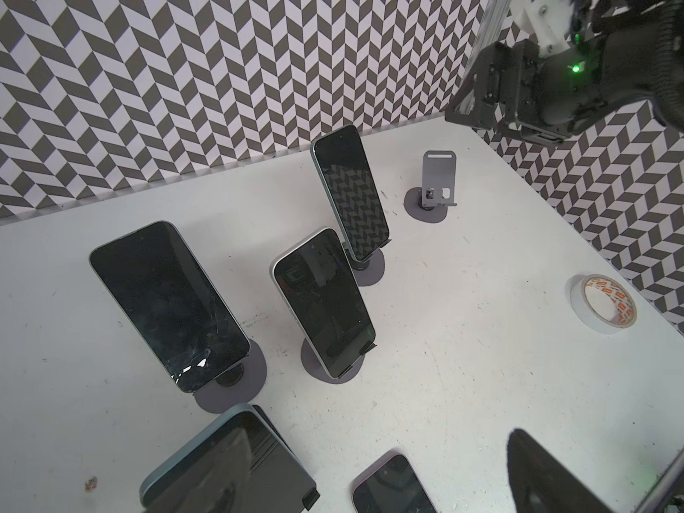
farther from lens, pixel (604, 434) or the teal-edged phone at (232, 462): pixel (604, 434)
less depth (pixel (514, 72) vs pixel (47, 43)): pixel (514, 72)
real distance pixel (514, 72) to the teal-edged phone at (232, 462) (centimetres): 35
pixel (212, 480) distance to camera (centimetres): 7
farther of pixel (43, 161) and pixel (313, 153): pixel (43, 161)
